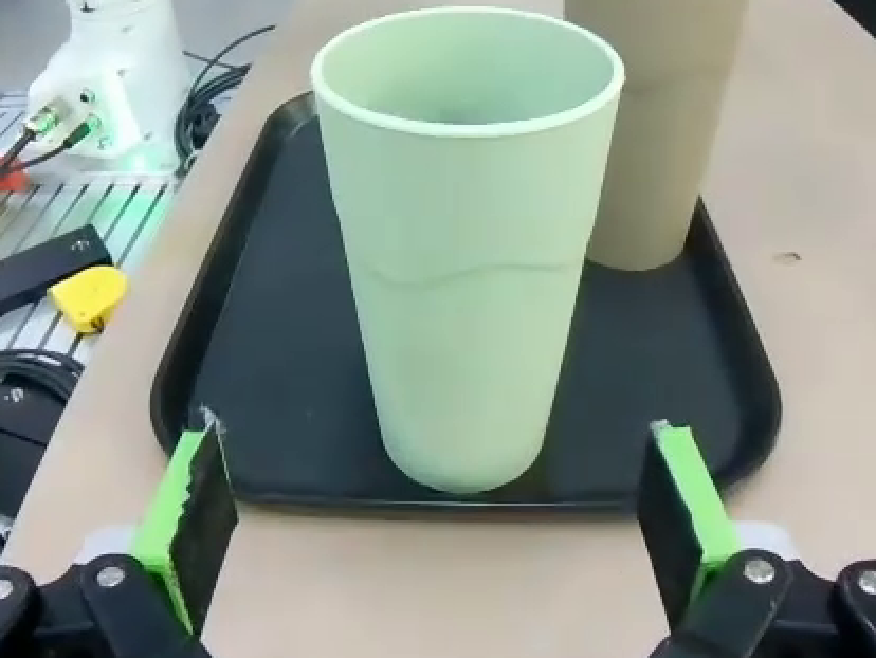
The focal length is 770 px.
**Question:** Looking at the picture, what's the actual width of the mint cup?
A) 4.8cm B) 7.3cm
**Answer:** B) 7.3cm

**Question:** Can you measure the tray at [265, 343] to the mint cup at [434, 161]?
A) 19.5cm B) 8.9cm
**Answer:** A) 19.5cm

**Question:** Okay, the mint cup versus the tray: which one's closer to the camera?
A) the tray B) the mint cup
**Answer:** B) the mint cup

